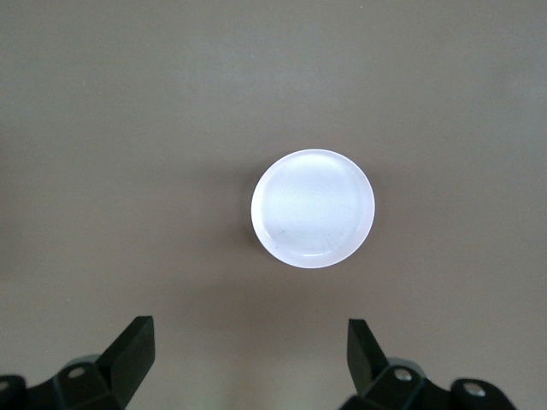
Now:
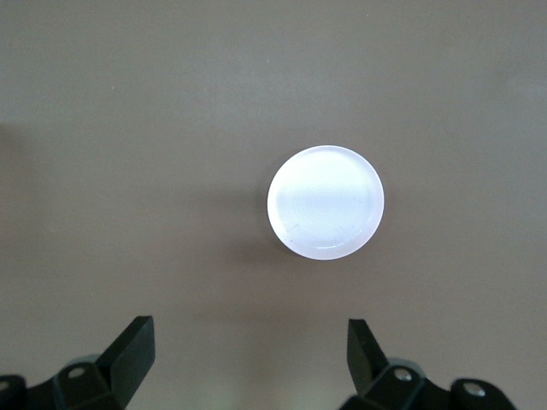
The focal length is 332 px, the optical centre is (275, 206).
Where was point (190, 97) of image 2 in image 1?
[168, 95]
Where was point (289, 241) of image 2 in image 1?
[274, 248]
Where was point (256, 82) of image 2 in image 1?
[240, 79]
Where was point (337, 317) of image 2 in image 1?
[324, 325]
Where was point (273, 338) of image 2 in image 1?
[257, 346]
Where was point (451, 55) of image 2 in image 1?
[451, 52]
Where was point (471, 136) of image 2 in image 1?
[469, 140]
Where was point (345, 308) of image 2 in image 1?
[333, 317]
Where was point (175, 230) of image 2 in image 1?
[155, 235]
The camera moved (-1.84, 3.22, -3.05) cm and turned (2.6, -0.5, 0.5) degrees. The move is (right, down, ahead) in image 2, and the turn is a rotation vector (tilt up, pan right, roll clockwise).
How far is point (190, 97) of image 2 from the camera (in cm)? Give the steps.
Same point in image 1: (168, 95)
Lens distortion: small
Without the rotation = (168, 95) rotated by (-2.6, 0.5, -0.5) degrees = (172, 113)
Shift in x = 172 − 190 = -18 px
Pixels from centre = 172 − 275 = -103 px
Depth = (focal length × move right − pixels from centre × move ahead) ÷ shift = (332 × (-1.84) − (-103) × (-3.05)) ÷ (-18) = (-610.88 − 314.15) ÷ (-18) = -925.03 ÷ (-18) = 51.4 cm
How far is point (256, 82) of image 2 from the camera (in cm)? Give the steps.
Same point in image 1: (240, 79)
Lens distortion: small
Without the rotation = (240, 79) rotated by (-2.6, 0.5, -0.5) degrees = (242, 96)
Shift in x = 242 − 256 = -14 px
Pixels from centre = 242 − 275 = -33 px
Depth = (focal length × move right − pixels from centre × move ahead) ÷ shift = (332 × (-1.84) − (-33) × (-3.05)) ÷ (-14) = (-610.88 − 100.65) ÷ (-14) = -711.53 ÷ (-14) = 50.8 cm
